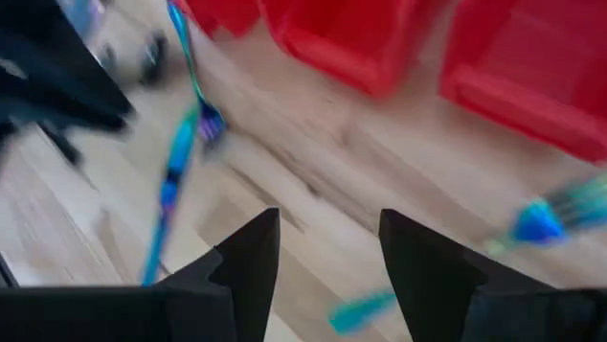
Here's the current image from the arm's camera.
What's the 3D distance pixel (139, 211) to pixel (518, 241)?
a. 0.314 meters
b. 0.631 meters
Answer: a
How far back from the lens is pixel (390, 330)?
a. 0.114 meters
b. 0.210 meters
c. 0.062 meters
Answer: b
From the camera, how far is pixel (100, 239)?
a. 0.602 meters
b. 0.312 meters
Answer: b
